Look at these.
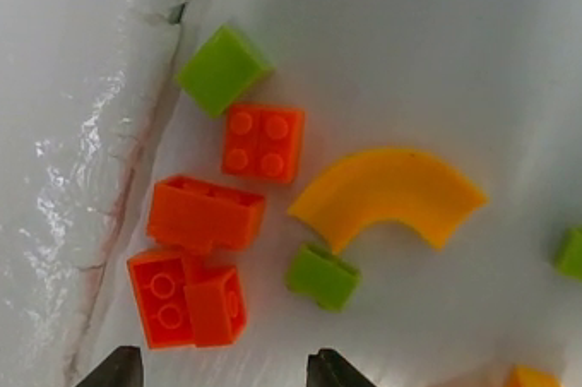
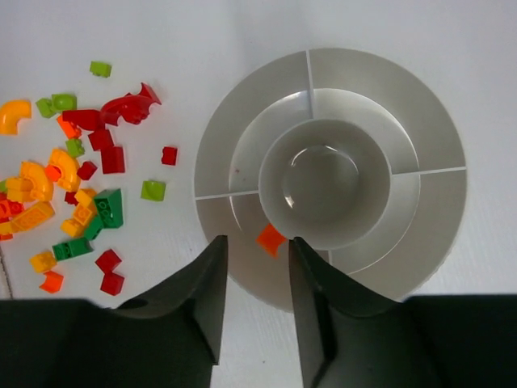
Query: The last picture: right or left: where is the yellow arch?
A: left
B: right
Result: A
